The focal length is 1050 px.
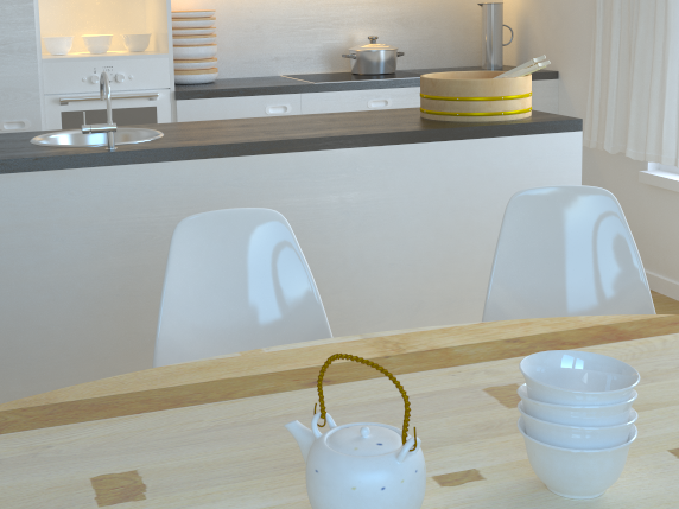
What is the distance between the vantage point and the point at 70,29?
5.05m

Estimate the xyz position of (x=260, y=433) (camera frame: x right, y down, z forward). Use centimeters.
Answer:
(-12, 26, 159)

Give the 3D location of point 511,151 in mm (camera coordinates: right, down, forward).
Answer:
(546, -330, 3342)

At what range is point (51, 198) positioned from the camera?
2.88 metres

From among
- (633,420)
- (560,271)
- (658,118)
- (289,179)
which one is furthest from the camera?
(658,118)

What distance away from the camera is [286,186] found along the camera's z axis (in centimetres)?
311

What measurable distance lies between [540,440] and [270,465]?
376mm

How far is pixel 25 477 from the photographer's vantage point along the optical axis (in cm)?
146

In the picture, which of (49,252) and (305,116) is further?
(305,116)

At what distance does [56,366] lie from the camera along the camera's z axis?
299 cm

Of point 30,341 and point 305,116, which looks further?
point 305,116

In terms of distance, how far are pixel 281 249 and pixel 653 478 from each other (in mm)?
1135

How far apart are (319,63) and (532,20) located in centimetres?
116

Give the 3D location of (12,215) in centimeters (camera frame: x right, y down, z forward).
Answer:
(-89, -11, 285)

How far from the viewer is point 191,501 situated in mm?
1386

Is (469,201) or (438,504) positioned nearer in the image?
(438,504)

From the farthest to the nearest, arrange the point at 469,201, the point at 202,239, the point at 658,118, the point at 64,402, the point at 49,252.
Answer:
the point at 658,118
the point at 469,201
the point at 49,252
the point at 202,239
the point at 64,402

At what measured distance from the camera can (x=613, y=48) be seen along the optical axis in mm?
4750

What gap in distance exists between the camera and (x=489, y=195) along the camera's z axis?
132 inches

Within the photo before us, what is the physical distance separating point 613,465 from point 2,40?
12.3 ft

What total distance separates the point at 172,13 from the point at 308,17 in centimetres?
81

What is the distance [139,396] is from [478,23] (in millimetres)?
4497

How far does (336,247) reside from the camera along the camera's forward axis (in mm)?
3207
